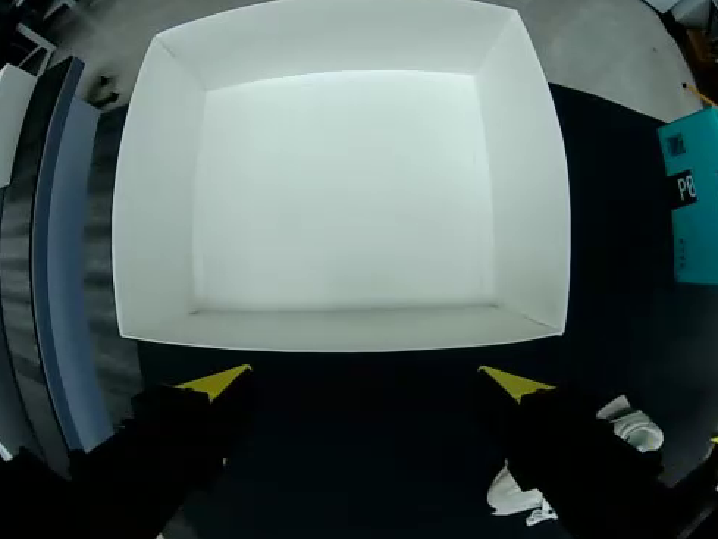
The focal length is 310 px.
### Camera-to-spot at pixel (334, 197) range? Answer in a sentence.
Relative to the camera, the spot at pixel (334, 197) sits at a depth of 13.5 inches.

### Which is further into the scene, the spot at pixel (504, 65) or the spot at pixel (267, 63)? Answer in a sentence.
Between the spot at pixel (267, 63) and the spot at pixel (504, 65), the one that lies farther from the camera is the spot at pixel (267, 63).

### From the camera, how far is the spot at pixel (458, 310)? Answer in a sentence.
The z-distance from the camera to the spot at pixel (458, 310) is 12.8 inches.

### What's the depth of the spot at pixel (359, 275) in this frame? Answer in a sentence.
Measured from the camera, the spot at pixel (359, 275) is 13.6 inches away.

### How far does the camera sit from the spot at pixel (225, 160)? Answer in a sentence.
The estimated depth of the spot at pixel (225, 160) from the camera is 13.5 inches.

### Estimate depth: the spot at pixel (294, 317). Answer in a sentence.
The spot at pixel (294, 317) is at a depth of 12.6 inches.

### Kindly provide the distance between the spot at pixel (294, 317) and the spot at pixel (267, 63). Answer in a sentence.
The distance from the spot at pixel (294, 317) to the spot at pixel (267, 63) is 11.8 inches.

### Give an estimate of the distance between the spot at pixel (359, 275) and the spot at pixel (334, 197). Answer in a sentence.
The real-world distance between the spot at pixel (359, 275) and the spot at pixel (334, 197) is approximately 3.6 inches.

